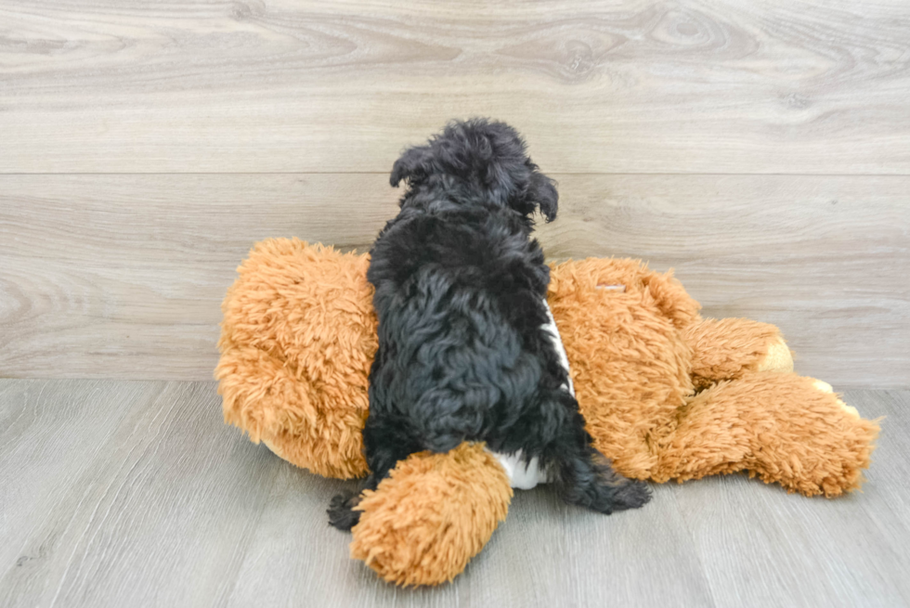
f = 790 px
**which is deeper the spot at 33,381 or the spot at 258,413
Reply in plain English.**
the spot at 33,381

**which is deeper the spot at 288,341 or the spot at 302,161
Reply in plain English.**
the spot at 302,161

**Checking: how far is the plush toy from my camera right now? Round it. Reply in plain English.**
70 cm.

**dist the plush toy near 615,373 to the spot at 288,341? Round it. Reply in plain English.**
Just about 29 cm.

